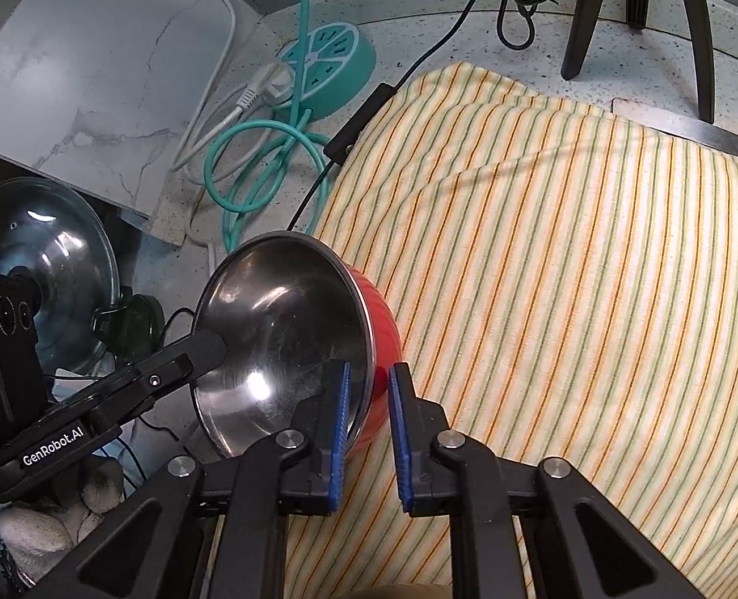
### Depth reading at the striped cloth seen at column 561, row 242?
140 millimeters

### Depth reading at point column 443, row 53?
232 millimeters

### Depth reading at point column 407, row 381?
108 millimeters

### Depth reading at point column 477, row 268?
159 millimeters

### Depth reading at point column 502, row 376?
144 millimeters

